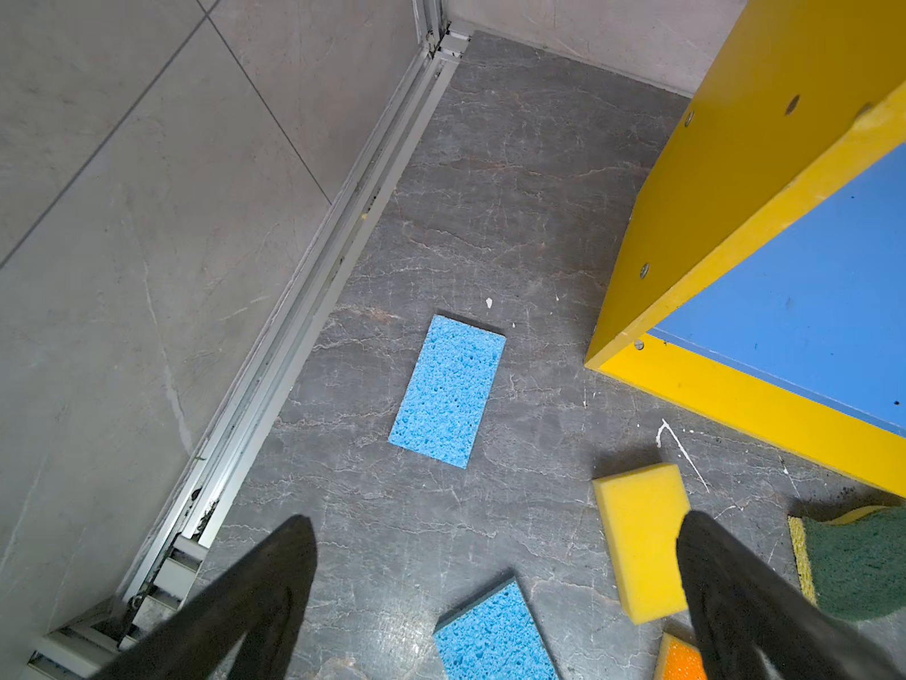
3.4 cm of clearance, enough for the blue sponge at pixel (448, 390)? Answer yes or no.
No
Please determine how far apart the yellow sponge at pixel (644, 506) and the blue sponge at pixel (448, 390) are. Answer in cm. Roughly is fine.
Estimated: 19 cm.
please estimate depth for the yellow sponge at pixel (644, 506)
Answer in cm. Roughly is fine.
Roughly 32 cm.
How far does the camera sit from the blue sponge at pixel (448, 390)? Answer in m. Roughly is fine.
Around 0.36 m.
